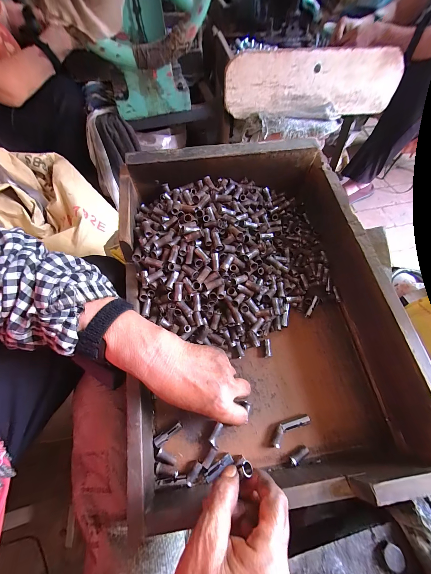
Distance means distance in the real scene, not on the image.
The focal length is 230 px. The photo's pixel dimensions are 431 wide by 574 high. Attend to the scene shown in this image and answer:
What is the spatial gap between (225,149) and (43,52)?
629mm

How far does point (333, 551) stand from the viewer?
228 mm

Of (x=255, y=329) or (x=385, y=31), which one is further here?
(x=385, y=31)

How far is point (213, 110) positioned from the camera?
2.303 ft

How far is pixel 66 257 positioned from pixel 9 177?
0.541 metres

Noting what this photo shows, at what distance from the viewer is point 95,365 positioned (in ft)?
0.937

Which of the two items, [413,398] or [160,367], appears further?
[413,398]

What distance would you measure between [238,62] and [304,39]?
0.536m

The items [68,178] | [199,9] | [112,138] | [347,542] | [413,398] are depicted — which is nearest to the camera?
[347,542]

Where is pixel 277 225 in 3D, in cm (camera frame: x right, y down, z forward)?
(10.5, -10.4, 39.3)

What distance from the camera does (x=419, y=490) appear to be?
21.5 cm

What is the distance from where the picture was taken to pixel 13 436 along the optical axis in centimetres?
33.0

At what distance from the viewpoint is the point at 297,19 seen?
843mm

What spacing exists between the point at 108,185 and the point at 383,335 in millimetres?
879

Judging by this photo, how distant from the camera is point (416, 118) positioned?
745mm

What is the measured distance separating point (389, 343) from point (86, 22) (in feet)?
2.663

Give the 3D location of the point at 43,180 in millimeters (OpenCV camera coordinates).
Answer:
(-490, -302, 661)

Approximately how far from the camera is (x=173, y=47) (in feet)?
1.718

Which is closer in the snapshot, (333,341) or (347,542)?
(347,542)

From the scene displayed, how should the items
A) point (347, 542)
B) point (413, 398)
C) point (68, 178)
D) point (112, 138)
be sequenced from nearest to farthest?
point (347, 542)
point (413, 398)
point (68, 178)
point (112, 138)

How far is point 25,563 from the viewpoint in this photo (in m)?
0.493

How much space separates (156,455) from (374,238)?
468mm

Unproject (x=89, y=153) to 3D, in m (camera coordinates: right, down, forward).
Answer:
(-0.400, -0.426, 0.740)
